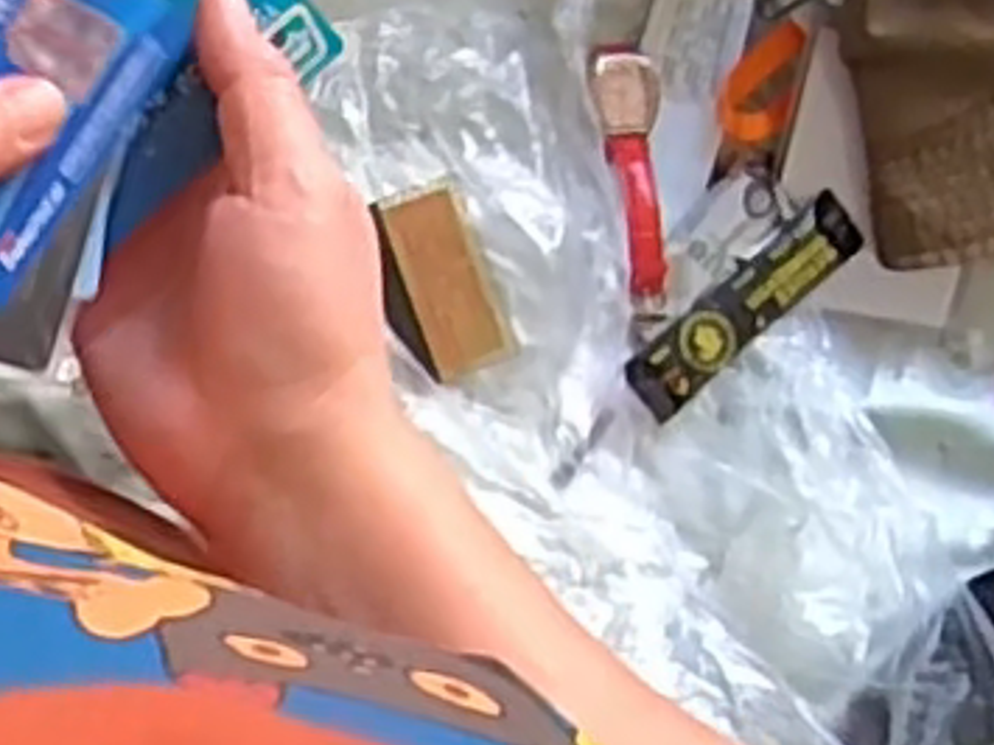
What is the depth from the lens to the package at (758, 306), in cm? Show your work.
Edges: (637, 399), (848, 214)
Real size across the view ~ 11.9 cm
Apparent size = sqrt((848 - 637)**2 + (399 - 214)**2) = 281 px
Focal length ~ 1600 px
Depth = focal length * real size / apparent size = 1600 * 11.9 / 281 = 67.8 cm
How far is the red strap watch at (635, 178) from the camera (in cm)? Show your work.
Edges: (622, 47), (635, 307)
Real size across the view ~ 11.1 cm
Apparent size = sqrt((635 - 622)**2 + (307 - 47)**2) = 260 px
Depth = focal length * real size / apparent size = 1600 * 11.1 / 260 = 68.3 cm
